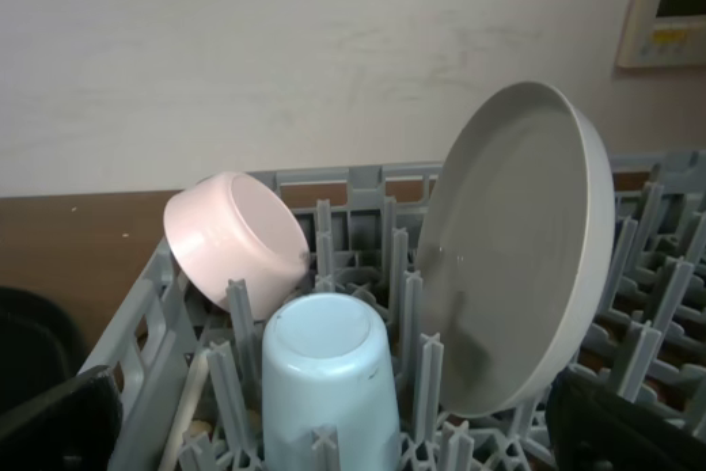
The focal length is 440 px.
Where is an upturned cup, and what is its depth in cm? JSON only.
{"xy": [325, 360], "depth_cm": 18.8}
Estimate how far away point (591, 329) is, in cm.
32.2
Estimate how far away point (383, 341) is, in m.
0.20
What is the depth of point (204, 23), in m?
0.54
